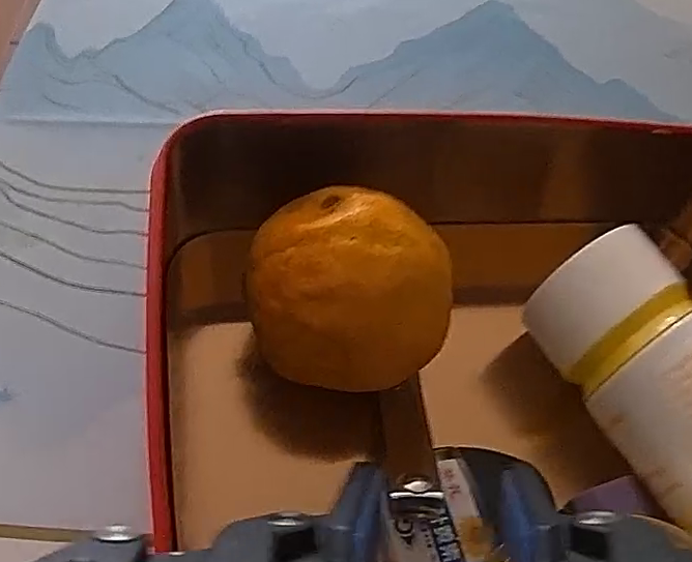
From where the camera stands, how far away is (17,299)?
230mm

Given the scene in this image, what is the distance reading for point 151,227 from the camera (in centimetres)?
17.6

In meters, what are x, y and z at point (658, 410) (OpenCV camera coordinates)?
(0.079, 0.033, 0.185)

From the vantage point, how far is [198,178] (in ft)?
0.668

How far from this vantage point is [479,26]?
1.073 ft

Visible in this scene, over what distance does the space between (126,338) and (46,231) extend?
5.1 cm

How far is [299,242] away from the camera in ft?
0.607

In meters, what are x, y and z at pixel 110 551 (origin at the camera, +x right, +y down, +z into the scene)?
(-0.031, 0.034, 0.093)

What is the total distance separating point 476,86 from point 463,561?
0.196 meters

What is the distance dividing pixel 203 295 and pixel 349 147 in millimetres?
63

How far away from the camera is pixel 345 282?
0.596 feet

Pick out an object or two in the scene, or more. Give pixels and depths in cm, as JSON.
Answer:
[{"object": "orange", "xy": [348, 298], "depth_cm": 18.2}]

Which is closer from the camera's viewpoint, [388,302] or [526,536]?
[526,536]

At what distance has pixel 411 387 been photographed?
20.8cm

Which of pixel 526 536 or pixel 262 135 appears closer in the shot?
pixel 526 536

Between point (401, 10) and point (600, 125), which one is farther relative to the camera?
point (401, 10)

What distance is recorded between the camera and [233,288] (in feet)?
0.769

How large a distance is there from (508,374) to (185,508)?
105 millimetres
